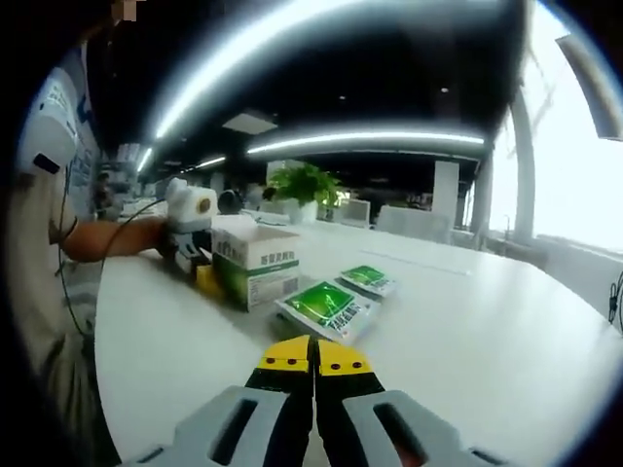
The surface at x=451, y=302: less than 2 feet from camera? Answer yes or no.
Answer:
Yes
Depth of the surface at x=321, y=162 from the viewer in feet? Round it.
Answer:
16
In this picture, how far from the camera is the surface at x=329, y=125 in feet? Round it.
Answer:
12
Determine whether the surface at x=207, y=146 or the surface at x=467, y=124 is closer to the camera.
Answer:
surface at x=467, y=124
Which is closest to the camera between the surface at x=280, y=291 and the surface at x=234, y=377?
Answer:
surface at x=234, y=377
